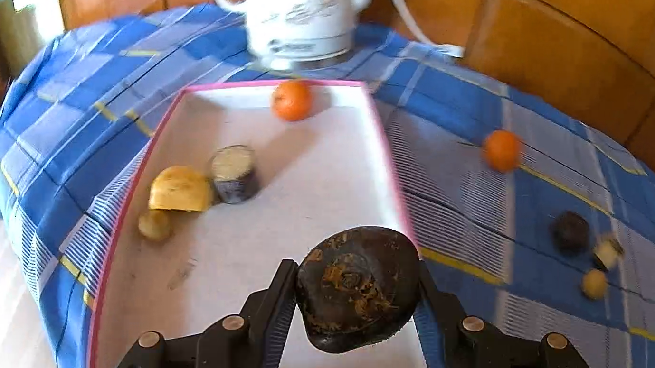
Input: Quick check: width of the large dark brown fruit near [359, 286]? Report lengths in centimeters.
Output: approximately 4.6 cm
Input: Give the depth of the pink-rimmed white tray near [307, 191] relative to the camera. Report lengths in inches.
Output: approximately 8.4 in
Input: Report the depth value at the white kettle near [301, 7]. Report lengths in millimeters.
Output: approximately 283 mm
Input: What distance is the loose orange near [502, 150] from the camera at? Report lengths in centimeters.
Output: approximately 25.0 cm
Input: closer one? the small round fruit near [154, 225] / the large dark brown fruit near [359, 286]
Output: the large dark brown fruit
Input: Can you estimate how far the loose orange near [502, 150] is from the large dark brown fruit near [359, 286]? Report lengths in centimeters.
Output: approximately 22.1 cm
